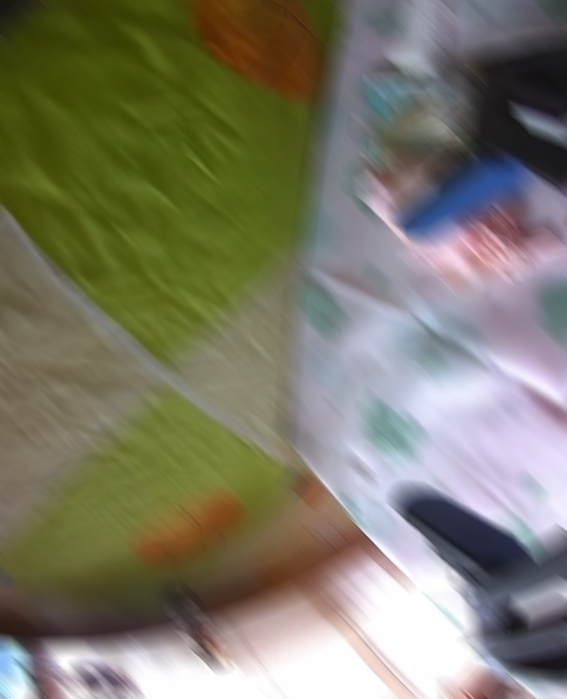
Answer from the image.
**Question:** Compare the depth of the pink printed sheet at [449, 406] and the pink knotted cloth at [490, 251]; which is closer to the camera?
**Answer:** The pink knotted cloth is in front.

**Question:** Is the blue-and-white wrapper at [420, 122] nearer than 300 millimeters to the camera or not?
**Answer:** Yes.

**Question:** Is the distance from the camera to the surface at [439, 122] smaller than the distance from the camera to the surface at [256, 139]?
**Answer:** Yes.

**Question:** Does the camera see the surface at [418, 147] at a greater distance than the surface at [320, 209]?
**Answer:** No.

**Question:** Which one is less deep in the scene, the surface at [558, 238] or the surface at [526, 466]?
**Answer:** The surface at [558, 238] is nearer the lens.

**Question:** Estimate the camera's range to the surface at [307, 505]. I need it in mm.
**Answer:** That's 492 millimeters.

